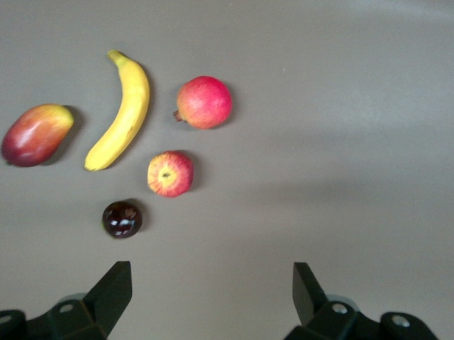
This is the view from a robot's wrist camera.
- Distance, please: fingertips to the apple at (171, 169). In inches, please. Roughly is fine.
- around 10 inches
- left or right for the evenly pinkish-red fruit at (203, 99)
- left
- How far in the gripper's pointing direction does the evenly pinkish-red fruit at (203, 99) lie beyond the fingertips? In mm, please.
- around 221 millimeters
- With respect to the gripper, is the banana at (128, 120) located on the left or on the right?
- left
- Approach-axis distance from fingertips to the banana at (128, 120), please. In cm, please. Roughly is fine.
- around 26 centimeters
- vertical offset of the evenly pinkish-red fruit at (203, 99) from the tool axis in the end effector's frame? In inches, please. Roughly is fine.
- up: 6 inches
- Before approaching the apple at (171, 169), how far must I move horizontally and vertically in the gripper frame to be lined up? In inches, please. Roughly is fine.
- left: 3 inches, then up: 2 inches
